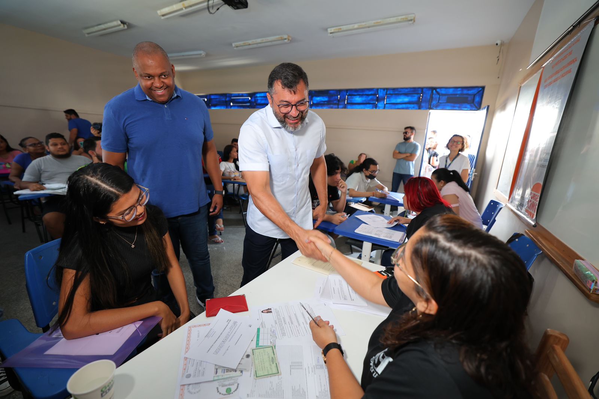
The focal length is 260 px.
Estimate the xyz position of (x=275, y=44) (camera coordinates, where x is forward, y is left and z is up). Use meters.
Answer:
(5.45, 0.50, 3.24)

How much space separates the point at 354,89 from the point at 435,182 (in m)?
4.20

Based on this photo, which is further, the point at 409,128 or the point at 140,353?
the point at 409,128

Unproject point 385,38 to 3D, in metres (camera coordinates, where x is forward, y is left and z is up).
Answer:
(4.88, -1.61, 3.01)

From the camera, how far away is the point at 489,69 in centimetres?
496

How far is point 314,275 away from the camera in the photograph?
1.34 m

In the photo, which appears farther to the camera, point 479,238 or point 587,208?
point 587,208

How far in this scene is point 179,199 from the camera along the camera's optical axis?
5.66 ft

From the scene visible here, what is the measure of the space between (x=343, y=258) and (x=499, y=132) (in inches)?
163

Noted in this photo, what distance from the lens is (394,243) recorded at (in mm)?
1875

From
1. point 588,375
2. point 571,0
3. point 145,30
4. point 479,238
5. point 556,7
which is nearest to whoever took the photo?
point 479,238

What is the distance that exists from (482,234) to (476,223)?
284 cm

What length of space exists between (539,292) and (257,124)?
2.06 metres

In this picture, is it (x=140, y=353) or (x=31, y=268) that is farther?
(x=31, y=268)

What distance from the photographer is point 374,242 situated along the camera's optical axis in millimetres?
1968

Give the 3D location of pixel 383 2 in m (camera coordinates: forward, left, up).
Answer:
(3.58, -1.16, 2.71)

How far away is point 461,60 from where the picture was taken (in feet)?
16.9

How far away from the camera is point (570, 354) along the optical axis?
1.16 metres

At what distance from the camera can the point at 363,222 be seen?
7.55 feet

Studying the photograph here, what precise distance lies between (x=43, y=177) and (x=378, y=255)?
407 cm

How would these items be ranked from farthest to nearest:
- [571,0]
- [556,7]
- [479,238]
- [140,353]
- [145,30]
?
[145,30] > [556,7] > [571,0] > [140,353] > [479,238]

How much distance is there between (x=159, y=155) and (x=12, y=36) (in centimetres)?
680

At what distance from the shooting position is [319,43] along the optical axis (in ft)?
17.7
